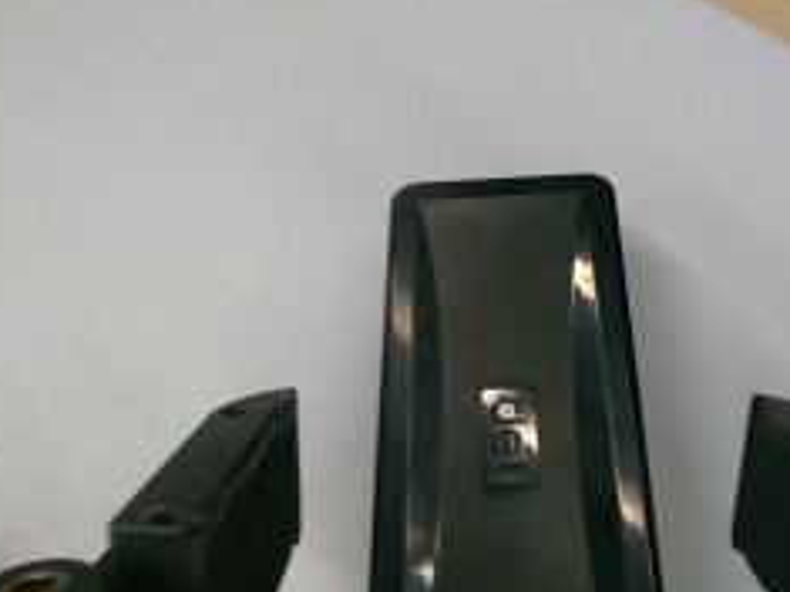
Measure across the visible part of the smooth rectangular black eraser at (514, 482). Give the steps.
Physical span ~ 4.7 cm
Opposite edges: (378, 482), (647, 482)
Span in the image = 647 - 378 = 269 px
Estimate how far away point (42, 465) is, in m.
0.172
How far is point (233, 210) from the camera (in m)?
0.202
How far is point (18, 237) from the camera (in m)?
0.206
